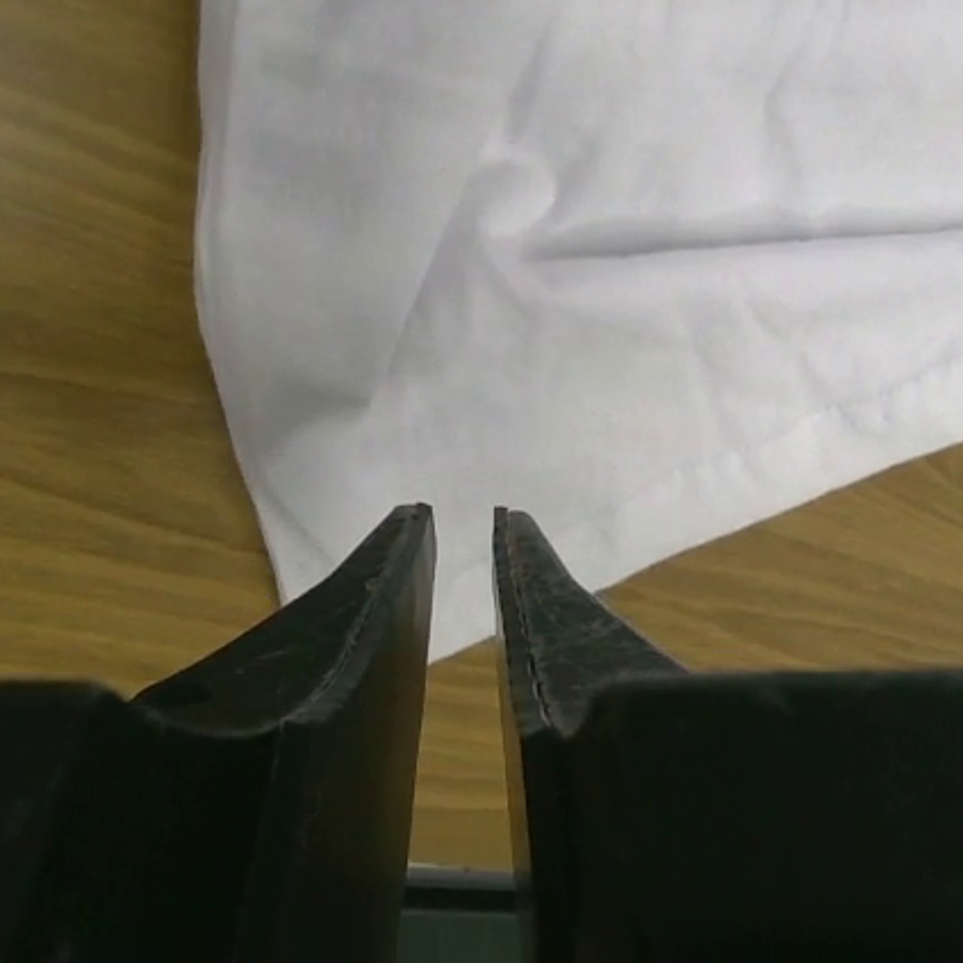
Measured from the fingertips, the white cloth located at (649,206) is 7 cm away.
